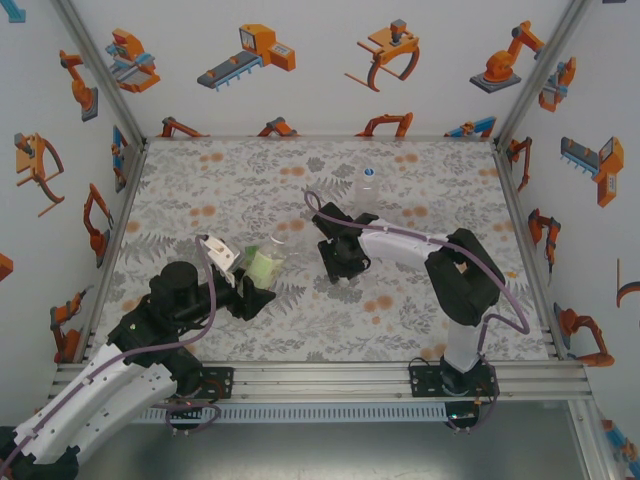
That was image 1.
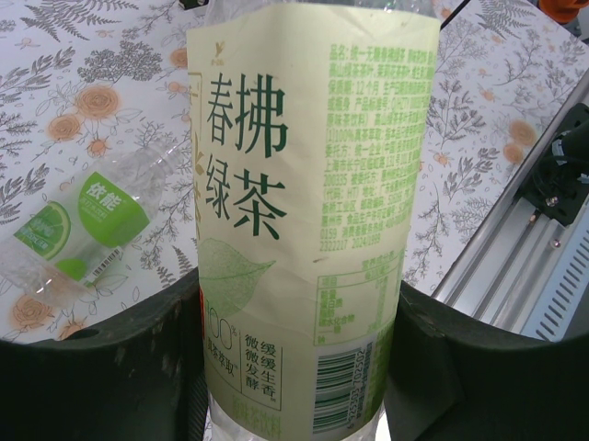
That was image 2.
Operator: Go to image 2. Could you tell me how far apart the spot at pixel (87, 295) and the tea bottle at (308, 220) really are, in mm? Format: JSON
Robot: {"result_mm": 293}
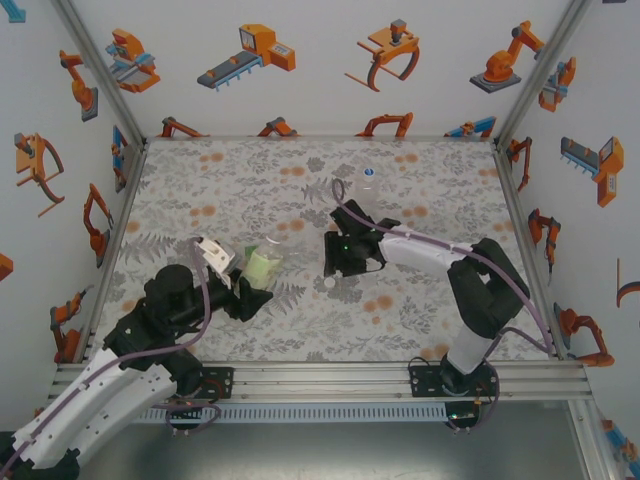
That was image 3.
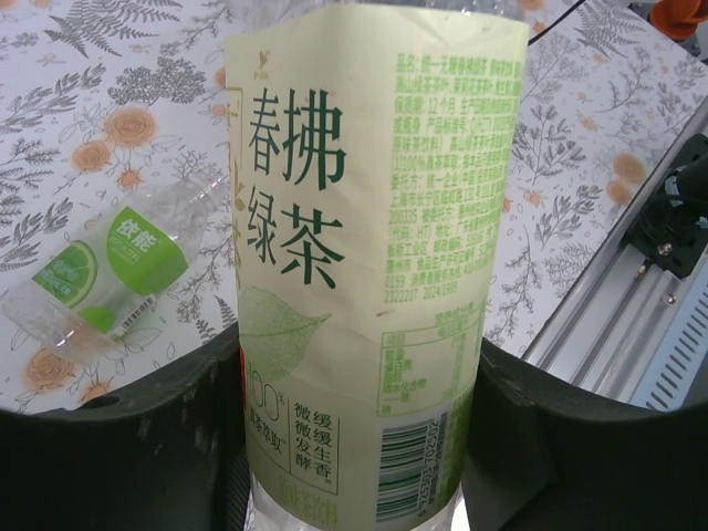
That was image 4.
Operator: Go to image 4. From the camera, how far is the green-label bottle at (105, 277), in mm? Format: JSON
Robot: {"result_mm": 269}
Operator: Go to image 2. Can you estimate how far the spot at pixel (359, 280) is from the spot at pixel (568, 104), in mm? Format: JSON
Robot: {"result_mm": 597}
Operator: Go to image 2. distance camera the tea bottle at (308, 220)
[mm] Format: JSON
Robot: {"result_mm": 70}
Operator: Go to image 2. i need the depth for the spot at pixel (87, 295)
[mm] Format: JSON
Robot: {"result_mm": 298}
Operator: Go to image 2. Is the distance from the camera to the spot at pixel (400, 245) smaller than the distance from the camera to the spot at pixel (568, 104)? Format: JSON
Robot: {"result": true}
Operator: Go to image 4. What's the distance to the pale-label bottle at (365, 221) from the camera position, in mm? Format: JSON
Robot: {"result_mm": 66}
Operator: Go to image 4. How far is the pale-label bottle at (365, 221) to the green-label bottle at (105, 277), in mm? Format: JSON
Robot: {"result_mm": 256}
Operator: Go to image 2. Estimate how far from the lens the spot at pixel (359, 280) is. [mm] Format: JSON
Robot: {"result_mm": 77}
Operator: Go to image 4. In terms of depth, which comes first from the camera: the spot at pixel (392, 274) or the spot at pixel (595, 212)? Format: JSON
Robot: {"result": "spot at pixel (392, 274)"}
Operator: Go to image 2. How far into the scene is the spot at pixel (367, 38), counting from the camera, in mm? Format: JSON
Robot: {"result_mm": 60}
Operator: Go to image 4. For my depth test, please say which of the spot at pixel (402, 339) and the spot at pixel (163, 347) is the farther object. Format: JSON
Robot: {"result": "spot at pixel (163, 347)"}
